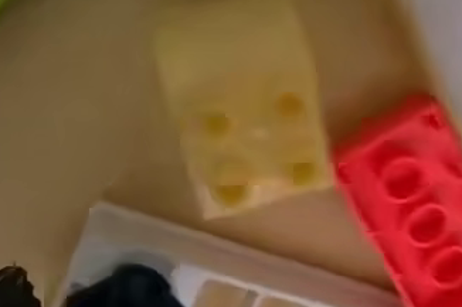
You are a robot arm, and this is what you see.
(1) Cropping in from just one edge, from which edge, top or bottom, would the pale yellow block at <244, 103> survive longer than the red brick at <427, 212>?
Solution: Bottom
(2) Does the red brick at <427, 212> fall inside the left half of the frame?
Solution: No
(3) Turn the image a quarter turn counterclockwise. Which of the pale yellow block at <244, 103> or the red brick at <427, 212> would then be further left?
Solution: The pale yellow block
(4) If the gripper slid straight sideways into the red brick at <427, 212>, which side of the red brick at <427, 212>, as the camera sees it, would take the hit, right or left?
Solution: Left
